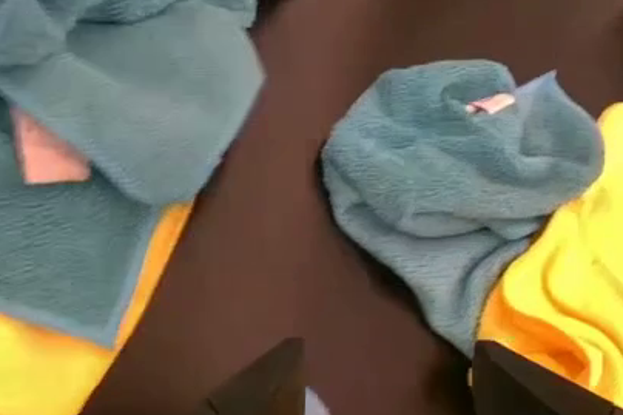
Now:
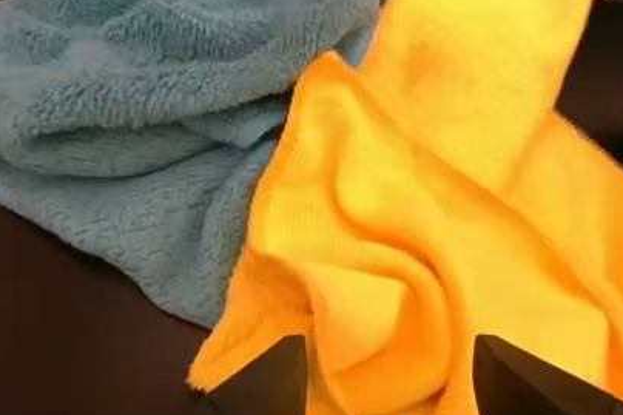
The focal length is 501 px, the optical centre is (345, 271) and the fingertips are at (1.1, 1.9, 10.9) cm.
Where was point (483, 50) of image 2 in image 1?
out of view
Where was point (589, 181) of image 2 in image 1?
out of view
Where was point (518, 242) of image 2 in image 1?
out of view
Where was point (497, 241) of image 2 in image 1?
out of view
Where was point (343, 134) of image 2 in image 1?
[561, 244]
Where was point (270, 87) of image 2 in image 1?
[544, 211]
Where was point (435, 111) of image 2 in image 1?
[604, 235]
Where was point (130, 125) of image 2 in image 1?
[466, 216]
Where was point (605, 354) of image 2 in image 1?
out of view
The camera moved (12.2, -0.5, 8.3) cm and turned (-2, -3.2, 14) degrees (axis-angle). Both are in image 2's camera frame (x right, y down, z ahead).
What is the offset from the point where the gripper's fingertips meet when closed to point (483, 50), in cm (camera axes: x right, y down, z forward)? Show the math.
In image 1: out of view, so can't triangulate
Depth ≈ 21.6 cm
Right of the camera = (x - centre x) · depth / focal length = (483 - 345) · 21.6 / 501 = 5.9 cm
Down from the camera = (y - centre y) · depth / focal length = (50 - 271) · 21.6 / 501 = -9.5 cm
From the fingertips = (right, down, depth) - fingertips = (5.9, -9.5, 21.6) - (1.1, 1.9, 10.9) = (4.8, -11.4, 10.7) cm
If I closed now, would that point be between the fingertips? no
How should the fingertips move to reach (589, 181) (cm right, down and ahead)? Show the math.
In image 1: out of view, so can't triangulate
Depth ≈ 22.0 cm
Right of the camera = (x - centre x) · depth / focal length = (589 - 345) · 22.0 / 501 = 10.7 cm
Down from the camera = (y - centre y) · depth / focal length = (181 - 271) · 22.0 / 501 = -4.0 cm
From the fingertips = (right, down, depth) - fingertips = (10.7, -4.0, 22.0) - (1.1, 1.9, 10.9) = (9.6, -5.9, 11.1) cm
If I closed now, would that point be between the fingertips? no
